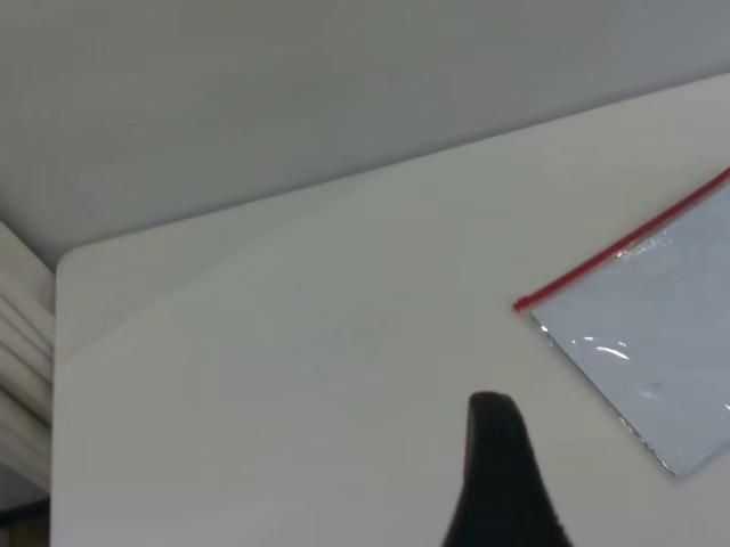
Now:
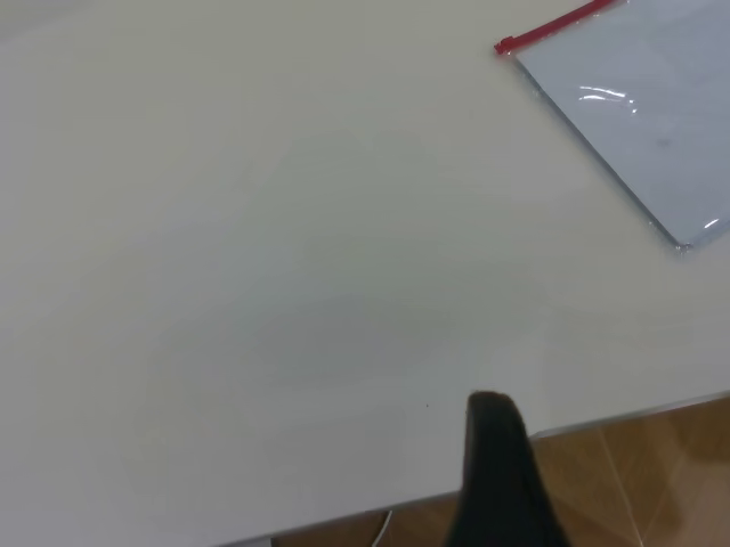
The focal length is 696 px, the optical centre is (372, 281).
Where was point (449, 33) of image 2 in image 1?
[477, 293]
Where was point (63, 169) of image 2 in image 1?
[186, 435]
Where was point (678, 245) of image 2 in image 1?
[673, 474]
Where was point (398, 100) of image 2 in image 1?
[441, 356]
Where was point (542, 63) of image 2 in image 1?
[554, 318]
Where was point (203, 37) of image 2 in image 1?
[284, 309]
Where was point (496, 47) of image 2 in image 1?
[514, 305]
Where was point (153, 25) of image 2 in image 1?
[245, 302]
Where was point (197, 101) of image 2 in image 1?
[284, 367]
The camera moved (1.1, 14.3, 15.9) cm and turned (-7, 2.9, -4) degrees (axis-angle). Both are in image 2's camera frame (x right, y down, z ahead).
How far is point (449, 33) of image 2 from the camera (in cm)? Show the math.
In image 1: (477, 293)
Lens distortion: small
Corrected for the turn = (477, 293) rotated by (7, -2.9, 4) degrees = (443, 214)
Disparity in y = 214 - 33 = 181 px
Pixels from centre = 214 - 281 = -67 px
Depth = (focal length * move down - pixels from centre * move ahead) / disparity = (696 * 14.3 - (-67) * 15.9) / 181 = (9952.8 - (-1065.3)) / 181 = 11018.1 / 181 = 60.9 cm
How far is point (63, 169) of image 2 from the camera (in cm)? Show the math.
In image 1: (186, 435)
Lens distortion: small
Corrected for the turn = (186, 435) rotated by (7, -2.9, 4) degrees = (144, 335)
Disparity in y = 335 - 169 = 166 px
Pixels from centre = 335 - 281 = 54 px
Depth = (focal length * move down - pixels from centre * move ahead) / disparity = (696 * 14.3 - 54 * 15.9) / 166 = (9952.8 - 858.6) / 166 = 9094.2 / 166 = 54.8 cm
